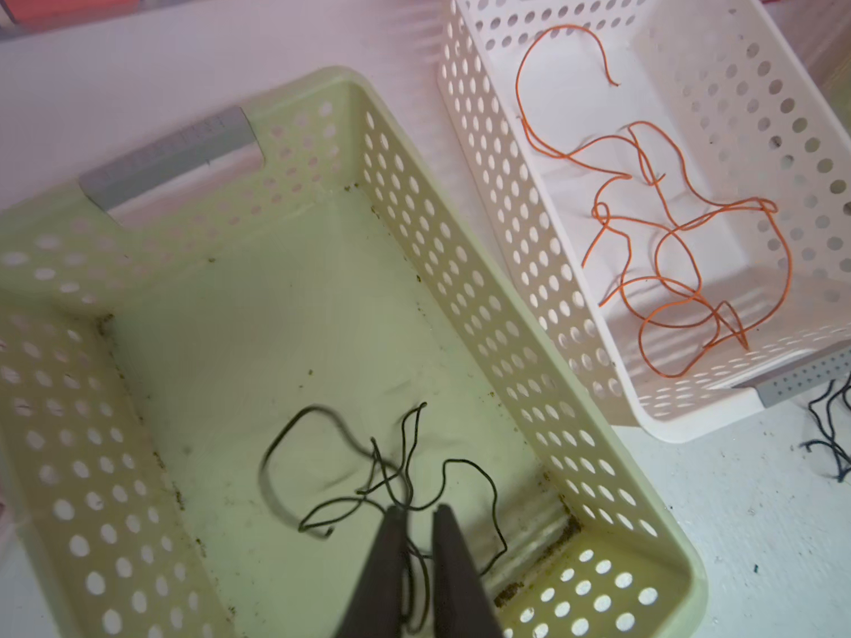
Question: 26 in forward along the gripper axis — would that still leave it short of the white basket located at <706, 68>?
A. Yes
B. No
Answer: B. No

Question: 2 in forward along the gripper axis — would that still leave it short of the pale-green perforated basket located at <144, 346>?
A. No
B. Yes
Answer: B. Yes

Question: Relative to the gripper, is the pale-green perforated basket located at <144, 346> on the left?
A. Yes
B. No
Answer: A. Yes

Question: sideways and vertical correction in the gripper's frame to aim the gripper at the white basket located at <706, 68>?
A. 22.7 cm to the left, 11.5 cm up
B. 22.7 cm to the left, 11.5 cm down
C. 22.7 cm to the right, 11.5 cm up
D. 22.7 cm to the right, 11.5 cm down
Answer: C. 22.7 cm to the right, 11.5 cm up

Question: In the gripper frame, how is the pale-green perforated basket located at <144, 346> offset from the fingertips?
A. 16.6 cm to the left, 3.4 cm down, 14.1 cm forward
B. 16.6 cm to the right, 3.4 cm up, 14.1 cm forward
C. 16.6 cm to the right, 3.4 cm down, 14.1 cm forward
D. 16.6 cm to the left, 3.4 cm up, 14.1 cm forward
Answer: A. 16.6 cm to the left, 3.4 cm down, 14.1 cm forward

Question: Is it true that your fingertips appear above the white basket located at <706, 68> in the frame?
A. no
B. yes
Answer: A. no

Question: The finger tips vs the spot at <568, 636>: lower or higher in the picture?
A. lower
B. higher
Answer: B. higher

